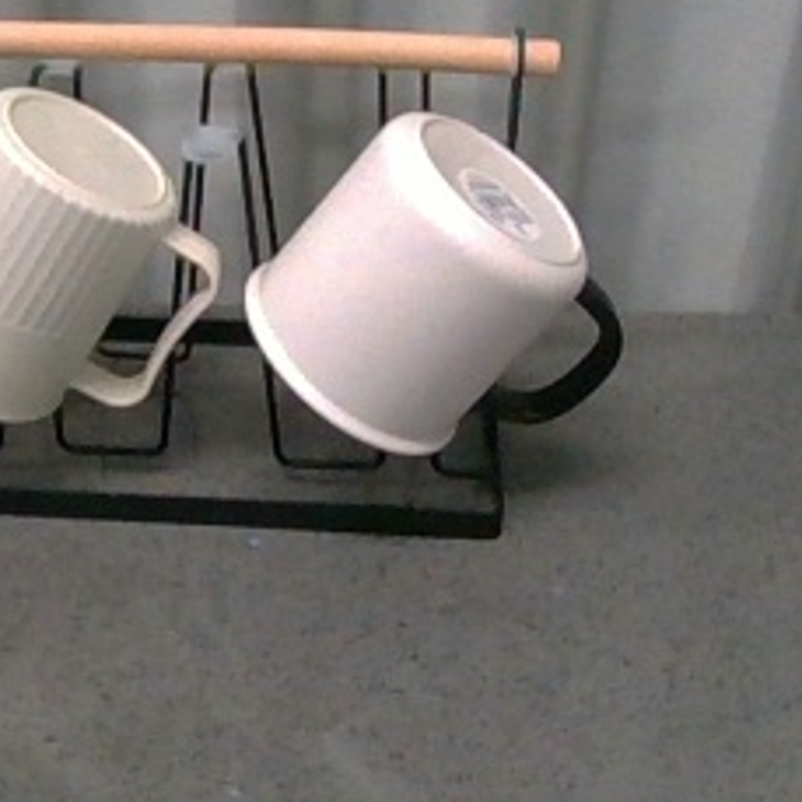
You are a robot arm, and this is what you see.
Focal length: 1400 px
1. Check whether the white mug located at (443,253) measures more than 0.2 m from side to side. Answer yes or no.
No.
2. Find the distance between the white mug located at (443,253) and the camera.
Estimated at 44.7 cm.
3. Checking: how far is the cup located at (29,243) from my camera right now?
I'd say 46.6 cm.
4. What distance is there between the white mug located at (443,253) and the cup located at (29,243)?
About 13.7 cm.
